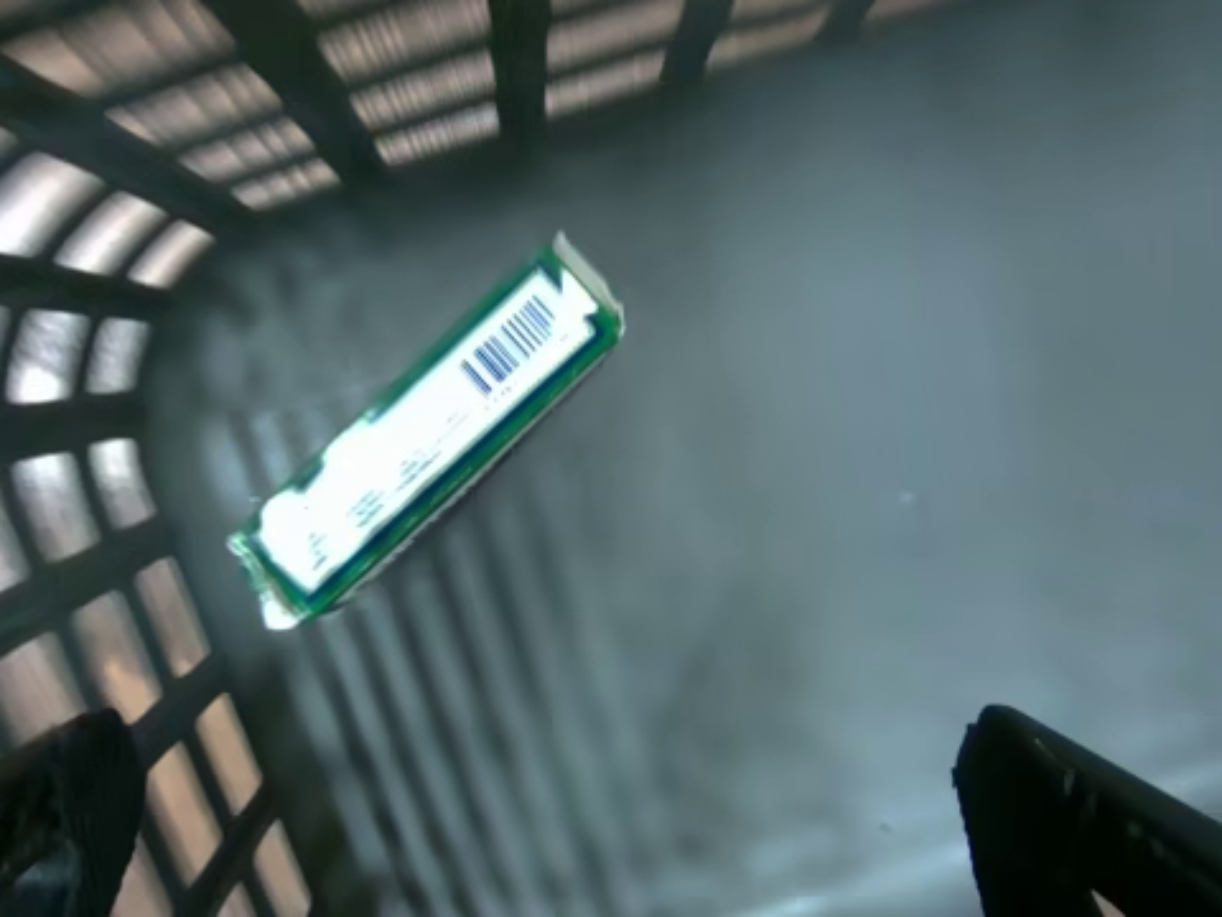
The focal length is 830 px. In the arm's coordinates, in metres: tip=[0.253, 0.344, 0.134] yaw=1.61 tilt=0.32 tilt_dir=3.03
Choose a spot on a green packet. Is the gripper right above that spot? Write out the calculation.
Green packet: pixel (446, 419)
Going straight down, the gripper lands at: (529, 530)
Offset right in the picture ≈ -0.019 m
Offset up in the picture ≈ 0.031 m
Picture right, in the arm's axes = (cos(yaw), sin(yaw)) = (cos(1.61), sin(1.61)) = (-0.039, 0.999)
Picture up, in the arm's axes = (-sin(yaw), cos(yaw)) = (-0.999, -0.039)
Move = offset right * picture right + offset up * picture up = -0.019 * (-0.039, 0.999) + 0.031 * (-0.999, -0.039) = (-0.030, -0.020) m
Target = tip + move = (0.253, 0.344) + (-0.030, -0.020) = (0.223, 0.324) m
Length of the move = sqrt((-0.030)^2 + (-0.020)^2) = 0.036 m
Lined up (within 0.02 m)? 0.036 >= 0.02, so no
